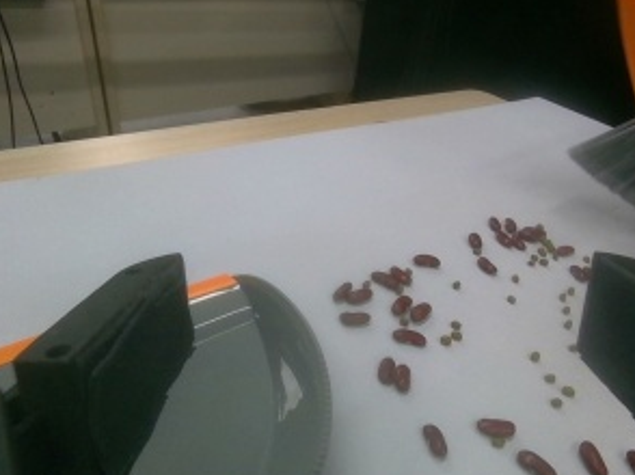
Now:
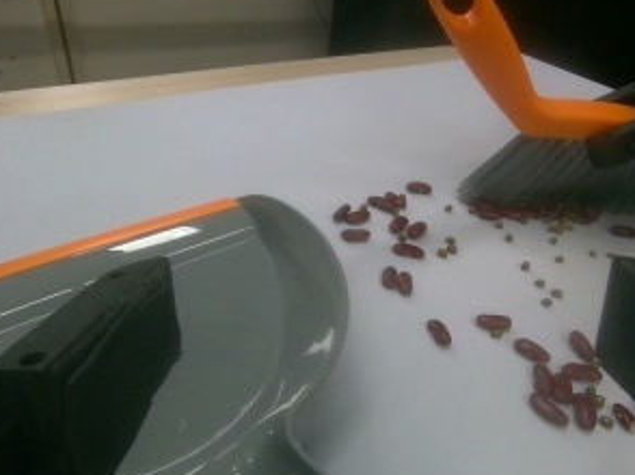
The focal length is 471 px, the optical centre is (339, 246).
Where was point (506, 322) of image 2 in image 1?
[510, 429]
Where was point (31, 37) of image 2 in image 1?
[70, 73]
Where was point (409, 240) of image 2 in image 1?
[411, 325]
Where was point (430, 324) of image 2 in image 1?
[426, 430]
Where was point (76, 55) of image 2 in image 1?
[112, 89]
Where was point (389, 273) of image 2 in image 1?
[387, 365]
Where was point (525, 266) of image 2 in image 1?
[535, 357]
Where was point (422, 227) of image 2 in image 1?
[425, 309]
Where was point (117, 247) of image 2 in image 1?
hidden
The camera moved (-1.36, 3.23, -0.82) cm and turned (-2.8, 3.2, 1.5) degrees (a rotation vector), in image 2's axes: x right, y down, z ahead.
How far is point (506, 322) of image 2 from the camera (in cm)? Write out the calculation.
Same point in image 1: (510, 429)
Lens distortion: small
With the camera's turn undone = (510, 429) rotated by (2.8, -3.2, -1.5) degrees = (482, 396)
Shift in y = 396 - 322 = 74 px
Pixels from centre = 396 - 246 = 150 px
Depth = (focal length · move down - pixels from centre · move ahead) / shift = (471 · 3.23 - 150 · (-0.82)) / 74 = (1521.33 - (-123)) / 74 = 1644.33 / 74 = 22.2 cm
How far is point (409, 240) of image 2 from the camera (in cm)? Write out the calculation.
Same point in image 1: (411, 325)
Lens distortion: small
With the camera's turn undone = (411, 325) rotated by (2.8, -3.2, -1.5) degrees = (386, 299)
Shift in y = 299 - 240 = 59 px
Pixels from centre = 299 - 246 = 53 px
Depth = (focal length · move down - pixels from centre · move ahead) / shift = (471 · 3.23 - 53 · (-0.82)) / 59 = (1521.33 - (-43.46)) / 59 = 1564.79 / 59 = 26.5 cm
